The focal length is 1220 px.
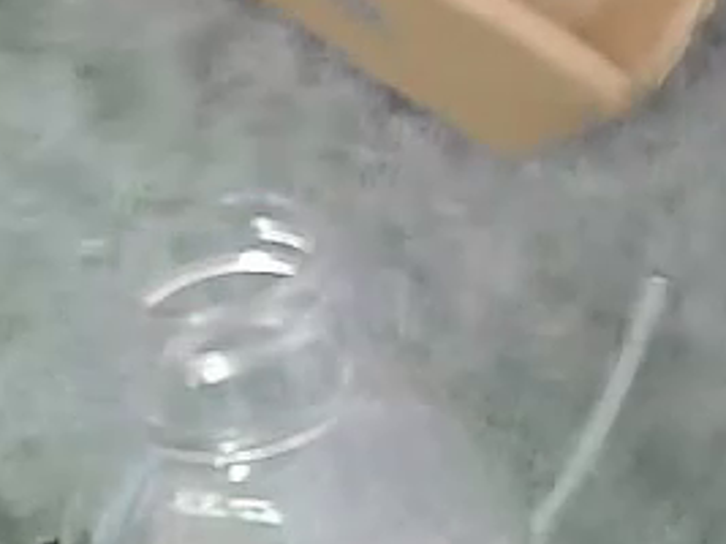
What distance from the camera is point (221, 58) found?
9.38 inches

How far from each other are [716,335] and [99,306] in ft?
0.397

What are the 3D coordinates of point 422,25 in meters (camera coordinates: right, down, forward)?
(0.009, -0.038, 0.199)

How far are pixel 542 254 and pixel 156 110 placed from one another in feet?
0.260

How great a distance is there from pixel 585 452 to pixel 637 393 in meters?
0.016

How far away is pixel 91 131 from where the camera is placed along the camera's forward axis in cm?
23.2

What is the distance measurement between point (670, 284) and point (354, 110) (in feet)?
0.234

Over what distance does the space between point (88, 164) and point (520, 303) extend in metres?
0.087

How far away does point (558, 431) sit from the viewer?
9.35 inches

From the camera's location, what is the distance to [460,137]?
0.244 metres

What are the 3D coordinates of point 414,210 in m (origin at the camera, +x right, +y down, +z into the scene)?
(0.010, -0.012, 0.240)

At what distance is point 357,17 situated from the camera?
0.209 metres

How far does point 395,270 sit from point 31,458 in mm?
77

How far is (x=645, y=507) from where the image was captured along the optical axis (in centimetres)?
23.8

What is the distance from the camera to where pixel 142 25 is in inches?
9.33

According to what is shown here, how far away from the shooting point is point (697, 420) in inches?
9.56

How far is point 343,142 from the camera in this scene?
0.787 ft

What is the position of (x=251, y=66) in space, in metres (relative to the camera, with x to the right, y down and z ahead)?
(-0.021, -0.039, 0.239)
